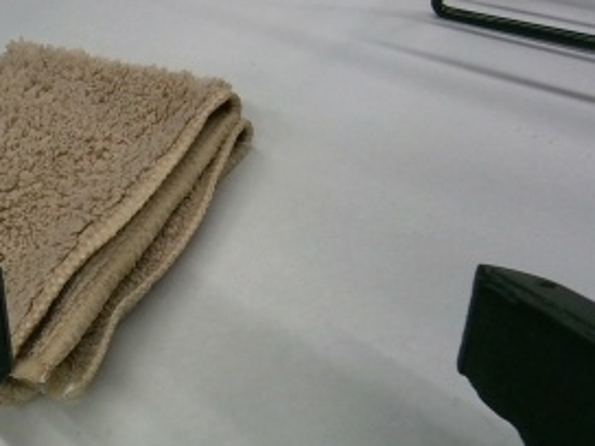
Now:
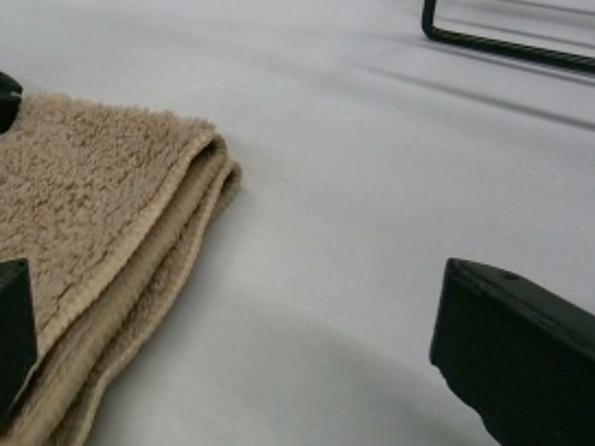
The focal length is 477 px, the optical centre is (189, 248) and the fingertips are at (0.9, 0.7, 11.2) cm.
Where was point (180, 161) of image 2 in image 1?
[198, 115]
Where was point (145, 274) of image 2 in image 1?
[160, 218]
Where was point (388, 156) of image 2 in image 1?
[395, 123]
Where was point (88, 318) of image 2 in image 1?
[105, 254]
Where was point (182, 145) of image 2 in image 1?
[200, 101]
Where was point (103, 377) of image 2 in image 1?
[118, 308]
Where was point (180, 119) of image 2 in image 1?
[198, 78]
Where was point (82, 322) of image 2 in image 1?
[99, 257]
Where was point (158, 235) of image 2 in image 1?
[173, 183]
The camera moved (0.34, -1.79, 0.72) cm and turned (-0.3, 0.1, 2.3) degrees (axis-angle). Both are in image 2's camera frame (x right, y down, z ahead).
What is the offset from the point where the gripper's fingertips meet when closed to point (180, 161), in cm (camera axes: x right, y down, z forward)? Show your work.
In image 1: (198, 115)
Lens distortion: small
With the camera's turn undone = (198, 115) rotated by (0.3, -0.1, -2.3) degrees = (192, 112)
Shift in y = 112 - 161 = -49 px
Pixels from centre = 112 - 248 = -136 px
Depth = (focal length × move down - pixels from centre × move ahead) / shift = (477 × (-1.79) - (-136) × 0.72) / (-49) = (-853.83 - (-97.92)) / (-49) = -755.91 / (-49) = 15.4 cm
Right of the camera = (x - centre x) × depth / focal length = (180 - 189) × 15.4 / 477 = -0.3 cm
Down from the camera = (y - centre y) × depth / focal length = (161 - 248) × 15.4 / 477 = -2.8 cm
From the fingertips = (right, down, depth) - fingertips = (-0.3, -2.8, 15.4) - (0.9, 0.7, 11.2) = (-1.2, -3.5, 4.2) cm
Is that point where the fingertips would close? no
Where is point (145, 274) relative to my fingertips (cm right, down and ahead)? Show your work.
In image 1: (160, 218)
Lens distortion: small
With the camera's turn undone = (160, 218) rotated by (0.3, -0.1, -2.3) degrees = (158, 217)
Shift in y = 217 - 274 = -57 px
Pixels from centre = 217 - 248 = -31 px
Depth = (focal length × move down - pixels from centre × move ahead) / shift = (477 × (-1.79) - (-31) × 0.72) / (-57) = (-853.83 - (-22.32)) / (-57) = -831.51 / (-57) = 14.6 cm
Right of the camera = (x - centre x) × depth / focal length = (145 - 189) × 14.6 / 477 = -1.3 cm
Down from the camera = (y - centre y) × depth / focal length = (274 - 248) × 14.6 / 477 = 0.8 cm
From the fingertips = (right, down, depth) - fingertips = (-1.3, 0.8, 14.6) - (0.9, 0.7, 11.2) = (-2.2, 0.1, 3.4) cm
Is that point where the fingertips would close? no
